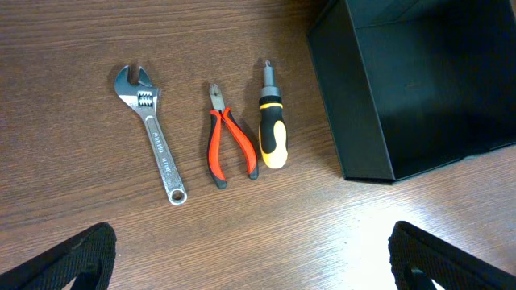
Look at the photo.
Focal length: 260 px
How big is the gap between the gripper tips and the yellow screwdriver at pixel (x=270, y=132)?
Around 180 millimetres.
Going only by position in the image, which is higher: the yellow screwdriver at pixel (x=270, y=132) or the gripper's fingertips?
The yellow screwdriver at pixel (x=270, y=132).
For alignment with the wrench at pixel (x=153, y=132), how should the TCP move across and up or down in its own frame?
Left by 107 millimetres, down by 33 millimetres.
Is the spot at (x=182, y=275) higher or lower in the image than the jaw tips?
Lower.
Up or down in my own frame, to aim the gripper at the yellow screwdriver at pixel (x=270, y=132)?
Down.
